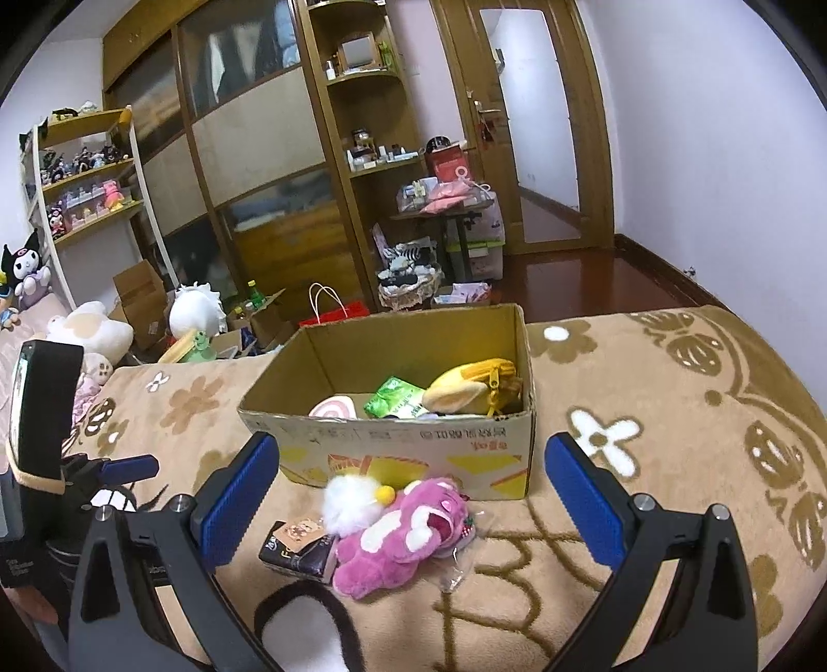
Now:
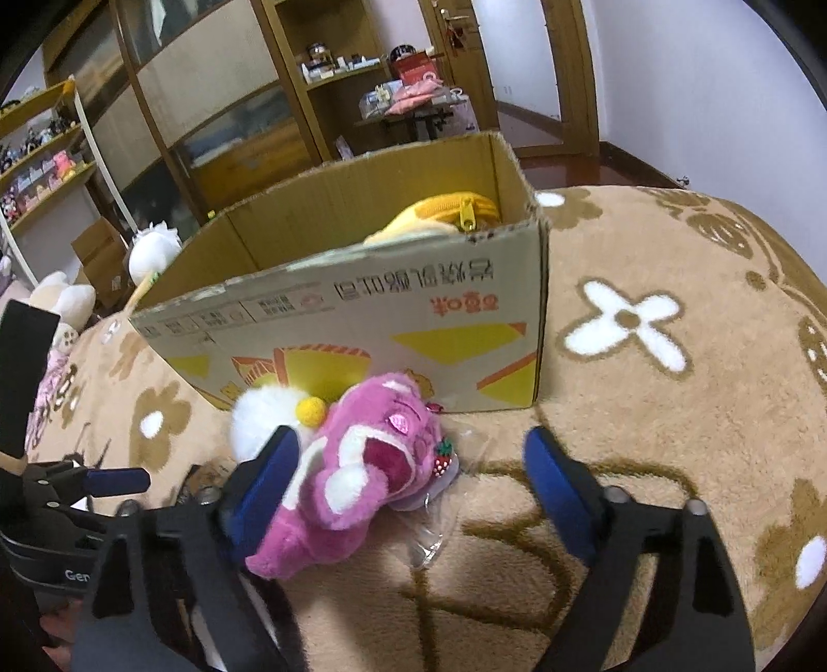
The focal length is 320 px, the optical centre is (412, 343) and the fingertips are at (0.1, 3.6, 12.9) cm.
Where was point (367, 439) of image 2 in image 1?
[429, 513]
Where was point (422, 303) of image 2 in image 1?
[465, 444]
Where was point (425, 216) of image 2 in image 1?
[466, 377]
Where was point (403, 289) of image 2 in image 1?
[458, 437]
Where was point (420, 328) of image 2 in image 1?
[462, 454]
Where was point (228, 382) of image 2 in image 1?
[314, 467]
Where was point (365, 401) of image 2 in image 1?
[427, 493]
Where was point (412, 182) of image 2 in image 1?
[456, 334]
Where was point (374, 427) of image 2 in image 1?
[433, 507]
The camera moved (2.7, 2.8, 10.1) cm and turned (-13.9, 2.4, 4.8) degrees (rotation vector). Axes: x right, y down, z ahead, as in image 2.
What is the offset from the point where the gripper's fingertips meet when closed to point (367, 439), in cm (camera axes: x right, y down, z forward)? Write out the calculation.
Match in image 1: (429, 513)
Lens distortion: too large to triangulate
Depth by eye: about 11.4 cm
Right of the camera = (x - centre x) * depth / focal length = (367 - 412) * 11.4 / 320 = -1.6 cm
Down from the camera = (y - centre y) * depth / focal length = (439 - 343) * 11.4 / 320 = 3.4 cm
From the fingertips = (right, down, depth) - fingertips = (-1.6, 3.4, 11.4) - (0.1, 3.6, 12.9) = (-1.7, -0.2, -1.5) cm
Is that point where the fingertips would close? yes
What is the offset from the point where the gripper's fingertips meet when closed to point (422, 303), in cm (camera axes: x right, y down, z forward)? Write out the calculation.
Match in image 1: (465, 444)
Lens distortion: too large to triangulate
Depth by eye: about 11.5 cm
Right of the camera = (x - centre x) * depth / focal length = (422 - 412) * 11.5 / 320 = 0.4 cm
Down from the camera = (y - centre y) * depth / focal length = (303 - 343) * 11.5 / 320 = -1.4 cm
From the fingertips = (right, down, depth) - fingertips = (0.4, -1.4, 11.5) - (0.1, 3.6, 12.9) = (0.3, -5.0, -1.4) cm
Is that point where the fingertips would close? no
